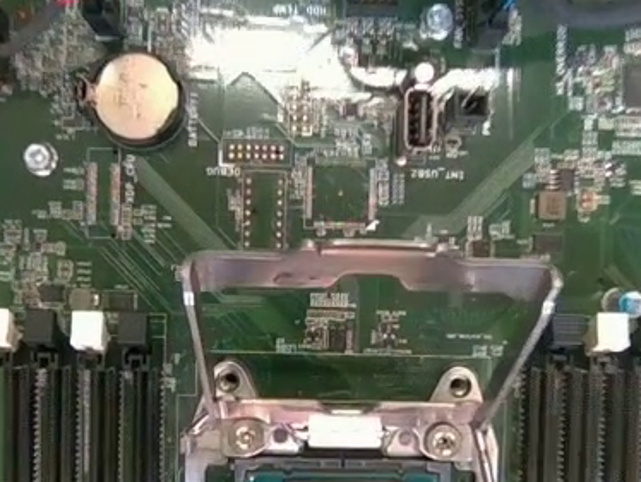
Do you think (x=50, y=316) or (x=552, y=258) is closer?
(x=50, y=316)

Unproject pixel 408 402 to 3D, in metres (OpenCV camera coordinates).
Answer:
(0.021, 0.039, 0.162)

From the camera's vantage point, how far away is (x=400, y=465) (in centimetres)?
15.7

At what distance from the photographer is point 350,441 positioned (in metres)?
0.156

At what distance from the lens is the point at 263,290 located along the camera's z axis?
164mm

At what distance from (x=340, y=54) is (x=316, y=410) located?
8.6cm

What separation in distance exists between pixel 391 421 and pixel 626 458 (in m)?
0.058

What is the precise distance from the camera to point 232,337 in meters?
0.163

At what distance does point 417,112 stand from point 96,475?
11.4cm

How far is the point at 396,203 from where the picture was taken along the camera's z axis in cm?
16.7

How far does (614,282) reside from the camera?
0.167 meters

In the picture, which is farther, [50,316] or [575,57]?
[575,57]

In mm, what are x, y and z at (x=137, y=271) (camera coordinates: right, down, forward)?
(-44, 8, 163)

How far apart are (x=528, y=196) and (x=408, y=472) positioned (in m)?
0.073

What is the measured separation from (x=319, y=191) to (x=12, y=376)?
85 millimetres

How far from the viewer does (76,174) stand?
165 mm

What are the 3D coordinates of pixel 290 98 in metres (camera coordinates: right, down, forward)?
(-0.007, -0.034, 0.168)

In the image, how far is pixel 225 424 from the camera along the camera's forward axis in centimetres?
15.8

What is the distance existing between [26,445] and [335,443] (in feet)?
0.242

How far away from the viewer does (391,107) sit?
0.169 m
